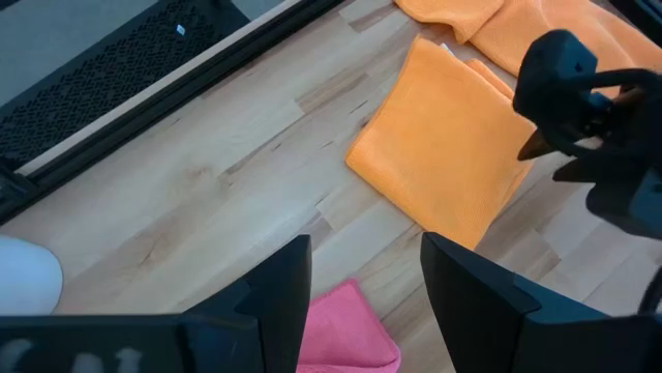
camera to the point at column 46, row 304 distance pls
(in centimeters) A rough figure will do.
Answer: Roughly 32 cm.
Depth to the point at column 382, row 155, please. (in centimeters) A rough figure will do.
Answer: Roughly 37 cm.
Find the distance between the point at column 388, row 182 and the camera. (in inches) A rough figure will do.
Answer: Roughly 14 in.
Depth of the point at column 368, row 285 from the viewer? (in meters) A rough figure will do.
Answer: Roughly 0.35 m.
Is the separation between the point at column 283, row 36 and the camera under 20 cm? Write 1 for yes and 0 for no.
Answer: 0
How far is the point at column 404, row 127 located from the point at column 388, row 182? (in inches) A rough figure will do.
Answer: Roughly 3 in.
